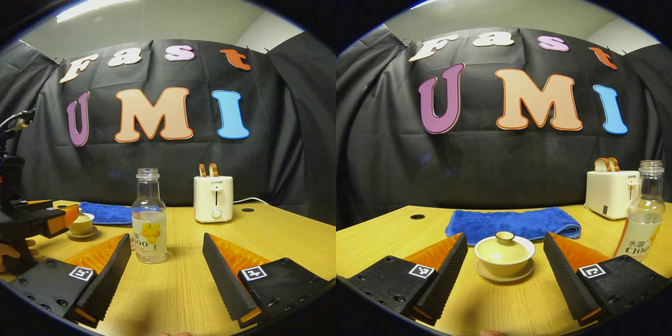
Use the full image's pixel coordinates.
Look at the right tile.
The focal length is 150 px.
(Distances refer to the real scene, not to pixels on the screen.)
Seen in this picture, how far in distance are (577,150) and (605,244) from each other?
40.8 cm

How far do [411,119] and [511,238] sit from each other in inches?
26.01

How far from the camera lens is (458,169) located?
55.1 centimetres

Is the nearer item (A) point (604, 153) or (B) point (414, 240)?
(B) point (414, 240)

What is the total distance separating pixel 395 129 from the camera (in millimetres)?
537

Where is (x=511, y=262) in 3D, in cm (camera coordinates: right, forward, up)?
(0.9, 14.8, -13.1)

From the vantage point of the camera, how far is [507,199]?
558 mm

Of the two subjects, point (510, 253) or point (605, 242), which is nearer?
point (510, 253)

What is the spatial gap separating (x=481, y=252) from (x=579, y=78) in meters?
0.80

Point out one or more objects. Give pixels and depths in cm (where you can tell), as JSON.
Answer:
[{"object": "uncapped clear water bottle", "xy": [644, 224]}, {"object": "folded blue towel", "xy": [513, 224], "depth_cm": 33.4}, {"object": "wooden table", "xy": [506, 308]}, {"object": "saucer", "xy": [504, 276], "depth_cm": 15.6}, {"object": "pale yellow teacup", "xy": [504, 256], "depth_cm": 15.9}]

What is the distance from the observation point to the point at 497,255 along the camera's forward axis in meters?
0.16

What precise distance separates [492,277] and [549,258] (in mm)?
108

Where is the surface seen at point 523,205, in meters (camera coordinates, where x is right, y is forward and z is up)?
(0.075, 0.558, -0.163)

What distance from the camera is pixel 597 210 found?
40.4cm

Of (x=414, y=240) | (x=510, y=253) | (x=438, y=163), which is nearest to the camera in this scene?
(x=510, y=253)

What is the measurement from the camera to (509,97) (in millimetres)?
500

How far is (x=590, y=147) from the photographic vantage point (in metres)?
0.53

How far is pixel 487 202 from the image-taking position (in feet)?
1.84
